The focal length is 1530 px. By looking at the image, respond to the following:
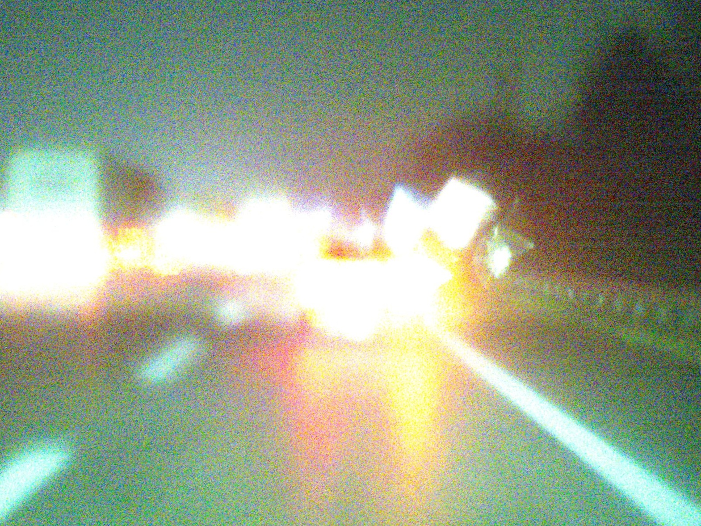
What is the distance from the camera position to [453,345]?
787 inches

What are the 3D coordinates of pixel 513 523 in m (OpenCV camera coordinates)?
(0.89, 1.42, 8.36)

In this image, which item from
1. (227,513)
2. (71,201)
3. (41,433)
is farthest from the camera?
(71,201)

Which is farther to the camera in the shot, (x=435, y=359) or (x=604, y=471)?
(x=435, y=359)

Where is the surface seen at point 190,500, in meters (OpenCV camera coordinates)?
(-0.93, 1.37, 8.93)

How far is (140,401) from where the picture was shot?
47.3 ft

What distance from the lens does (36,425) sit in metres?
12.4

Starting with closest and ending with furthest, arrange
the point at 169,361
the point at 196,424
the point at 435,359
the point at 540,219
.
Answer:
the point at 196,424, the point at 169,361, the point at 435,359, the point at 540,219

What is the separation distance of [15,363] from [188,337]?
17.0 ft

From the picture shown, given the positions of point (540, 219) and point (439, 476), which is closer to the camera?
point (439, 476)

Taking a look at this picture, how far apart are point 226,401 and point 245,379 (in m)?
1.94

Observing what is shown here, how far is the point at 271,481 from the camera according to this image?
9477 millimetres

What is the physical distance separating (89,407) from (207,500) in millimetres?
5193

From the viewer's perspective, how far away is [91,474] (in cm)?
995

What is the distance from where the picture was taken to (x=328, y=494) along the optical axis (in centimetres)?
909

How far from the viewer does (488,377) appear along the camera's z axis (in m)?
17.4

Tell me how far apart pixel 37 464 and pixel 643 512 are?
405 cm

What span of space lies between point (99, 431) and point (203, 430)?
0.85 metres

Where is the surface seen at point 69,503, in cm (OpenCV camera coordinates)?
(-162, 138, 883)

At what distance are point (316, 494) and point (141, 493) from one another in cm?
107

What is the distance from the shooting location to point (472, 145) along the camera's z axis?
66196 mm

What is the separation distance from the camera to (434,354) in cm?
1994

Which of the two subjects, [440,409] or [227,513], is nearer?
[227,513]
